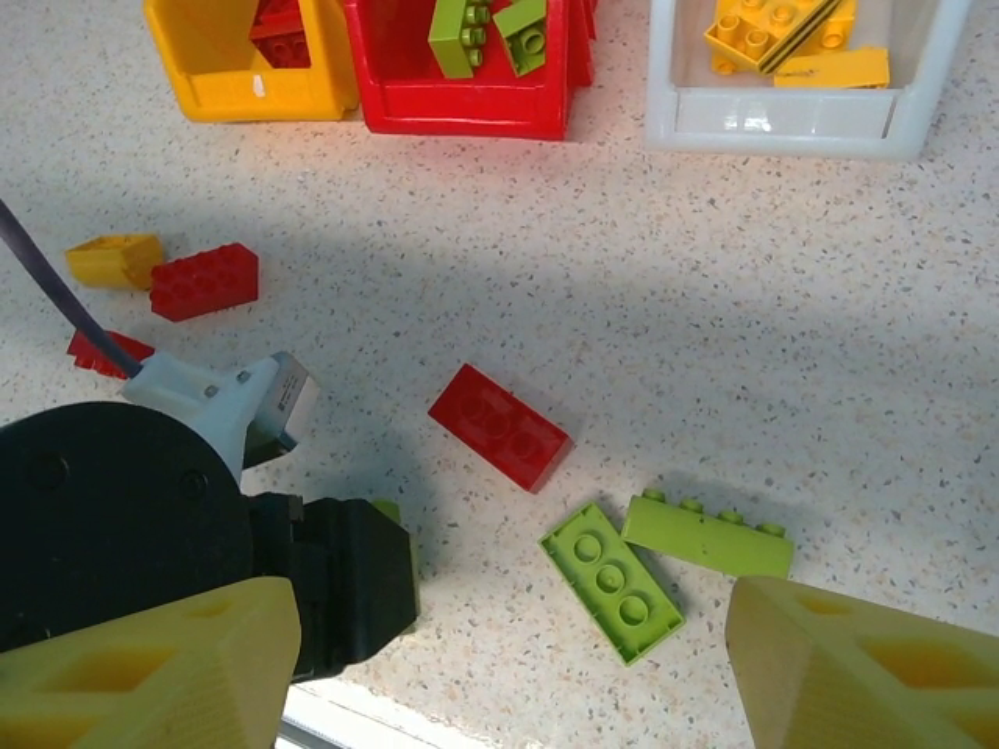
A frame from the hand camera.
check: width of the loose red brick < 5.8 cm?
Yes.
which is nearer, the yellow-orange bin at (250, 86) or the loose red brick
The loose red brick.
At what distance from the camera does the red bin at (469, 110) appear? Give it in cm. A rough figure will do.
33 cm.
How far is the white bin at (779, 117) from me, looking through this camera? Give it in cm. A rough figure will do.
27 cm.
